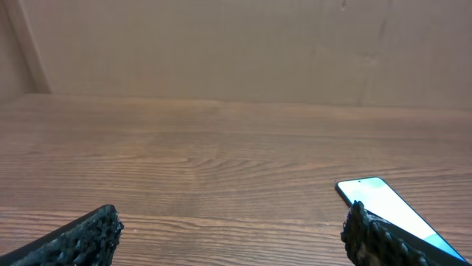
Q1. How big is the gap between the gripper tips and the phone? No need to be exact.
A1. 31 cm.

